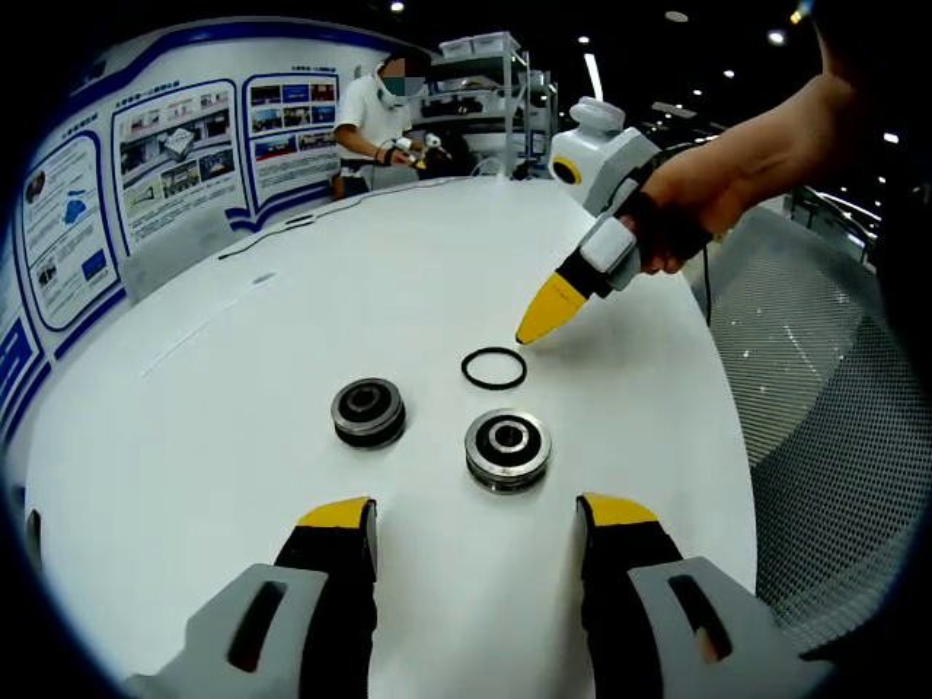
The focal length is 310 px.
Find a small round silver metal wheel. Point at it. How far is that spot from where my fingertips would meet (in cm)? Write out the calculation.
Where the fingertips would meet: pixel (481, 501), depth ≈ 11.6 cm
Small round silver metal wheel: pixel (506, 440), depth ≈ 14.2 cm
Ahead = object depth - fingertip depth = 14.2 - 11.6 = 2.6 cm
Right of the fingertips ≈ 1.2 cm
Down from the fingertips ≈ -1.9 cm
Distance = √(ahead² + right² + down²) = √(2.6² + 1.2² + (-1.9)²) = 3.4 cm
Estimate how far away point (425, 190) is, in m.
1.09
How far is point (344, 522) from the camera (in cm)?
8.5
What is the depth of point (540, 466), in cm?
13.2
